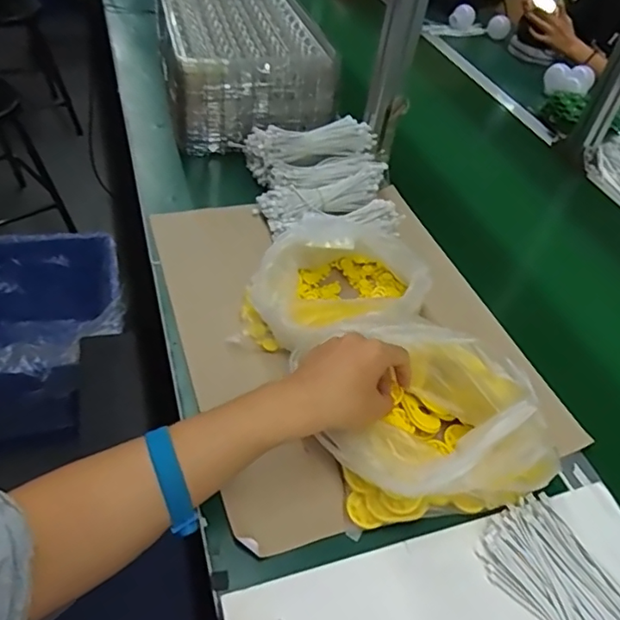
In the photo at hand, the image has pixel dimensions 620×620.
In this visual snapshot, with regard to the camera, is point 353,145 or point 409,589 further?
point 353,145

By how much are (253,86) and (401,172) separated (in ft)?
3.278

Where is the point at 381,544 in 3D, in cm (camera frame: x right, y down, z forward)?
(6.2, 20.3, 48.2)

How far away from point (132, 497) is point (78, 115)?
2.083m

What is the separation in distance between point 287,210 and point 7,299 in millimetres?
926

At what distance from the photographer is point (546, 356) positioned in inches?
49.82

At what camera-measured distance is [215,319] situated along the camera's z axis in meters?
0.831

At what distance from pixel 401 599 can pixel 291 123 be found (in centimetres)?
68.3

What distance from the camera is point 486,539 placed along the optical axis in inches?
19.05

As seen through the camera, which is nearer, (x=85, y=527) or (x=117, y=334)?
(x=85, y=527)

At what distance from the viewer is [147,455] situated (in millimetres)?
441

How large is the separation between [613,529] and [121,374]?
919 millimetres

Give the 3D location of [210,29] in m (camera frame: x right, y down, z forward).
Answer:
(-0.171, -0.484, 0.935)

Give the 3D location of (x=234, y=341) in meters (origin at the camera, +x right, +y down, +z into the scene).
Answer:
(-0.081, 0.033, 0.603)

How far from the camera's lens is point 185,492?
1.450 feet

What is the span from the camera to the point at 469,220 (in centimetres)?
172.0

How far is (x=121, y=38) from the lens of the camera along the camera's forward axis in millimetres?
1117

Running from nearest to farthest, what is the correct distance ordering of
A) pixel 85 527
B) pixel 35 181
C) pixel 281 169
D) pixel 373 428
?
pixel 85 527
pixel 373 428
pixel 281 169
pixel 35 181

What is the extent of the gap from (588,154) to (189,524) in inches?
36.87

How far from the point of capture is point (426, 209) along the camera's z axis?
1.758m

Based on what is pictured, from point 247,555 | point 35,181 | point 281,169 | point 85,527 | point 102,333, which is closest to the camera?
point 85,527

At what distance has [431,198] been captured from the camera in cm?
174.4

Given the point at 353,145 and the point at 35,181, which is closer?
the point at 353,145
